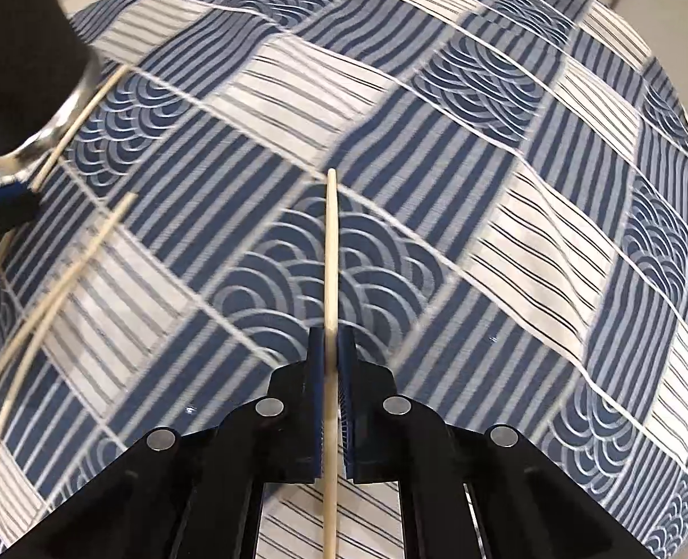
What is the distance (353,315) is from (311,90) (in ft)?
0.373

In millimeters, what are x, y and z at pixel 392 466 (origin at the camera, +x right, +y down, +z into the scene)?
(11, 41, 69)

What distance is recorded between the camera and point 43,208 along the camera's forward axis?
13.8 centimetres

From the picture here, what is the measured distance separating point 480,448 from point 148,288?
13.5 centimetres

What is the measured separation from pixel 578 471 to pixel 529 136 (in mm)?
174

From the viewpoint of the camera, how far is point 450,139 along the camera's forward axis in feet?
0.512

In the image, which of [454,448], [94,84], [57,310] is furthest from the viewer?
[94,84]

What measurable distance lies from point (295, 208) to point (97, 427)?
133 mm

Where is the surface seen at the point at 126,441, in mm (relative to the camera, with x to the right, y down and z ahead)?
(-90, 71, 116)

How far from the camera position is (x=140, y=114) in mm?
154

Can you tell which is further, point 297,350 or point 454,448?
point 297,350

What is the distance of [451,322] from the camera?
0.444ft

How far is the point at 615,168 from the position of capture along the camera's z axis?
16.2 cm

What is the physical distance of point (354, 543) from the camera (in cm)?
11.2

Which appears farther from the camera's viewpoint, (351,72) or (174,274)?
(351,72)

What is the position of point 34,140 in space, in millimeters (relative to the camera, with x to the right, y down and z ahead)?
(-189, -81, 139)

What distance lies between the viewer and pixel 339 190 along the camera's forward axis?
146 millimetres

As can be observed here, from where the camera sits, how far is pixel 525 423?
0.414ft

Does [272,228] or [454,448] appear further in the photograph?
[272,228]

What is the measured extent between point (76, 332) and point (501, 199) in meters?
0.207

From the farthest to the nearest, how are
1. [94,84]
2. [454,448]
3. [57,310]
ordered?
[94,84] → [57,310] → [454,448]

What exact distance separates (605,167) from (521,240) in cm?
9.3

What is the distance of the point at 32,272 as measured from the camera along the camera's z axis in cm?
12.9
